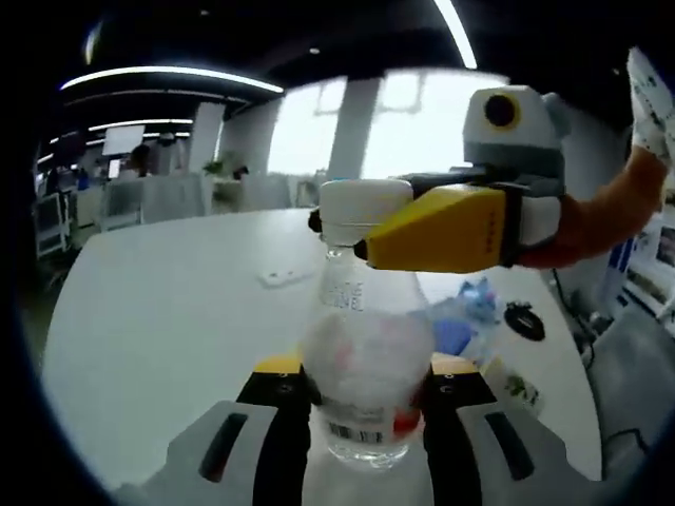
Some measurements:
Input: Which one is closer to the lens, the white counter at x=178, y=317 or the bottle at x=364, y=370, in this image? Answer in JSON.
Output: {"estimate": "bottle"}
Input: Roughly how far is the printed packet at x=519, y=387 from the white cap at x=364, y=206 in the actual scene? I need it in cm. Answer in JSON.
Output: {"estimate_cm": 21.1}
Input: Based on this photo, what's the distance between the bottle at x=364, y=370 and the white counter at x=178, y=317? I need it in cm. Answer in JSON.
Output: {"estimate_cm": 28.5}
